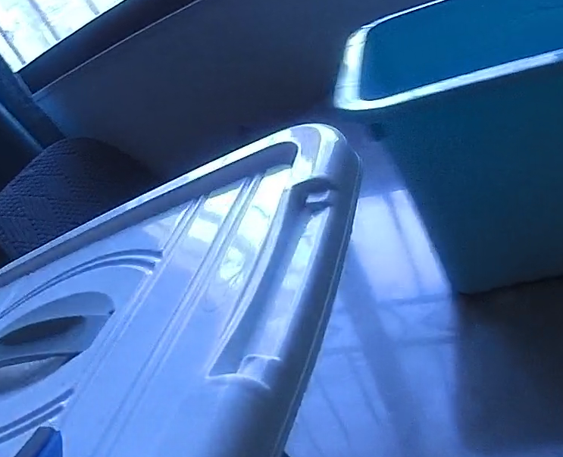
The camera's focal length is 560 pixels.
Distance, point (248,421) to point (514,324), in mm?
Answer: 320 millimeters
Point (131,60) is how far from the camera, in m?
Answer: 1.055 meters
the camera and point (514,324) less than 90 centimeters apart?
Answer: Yes
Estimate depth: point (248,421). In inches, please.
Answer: 4.3 inches
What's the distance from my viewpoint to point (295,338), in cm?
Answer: 13.3 centimeters
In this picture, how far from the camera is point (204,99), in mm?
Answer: 1071 millimeters
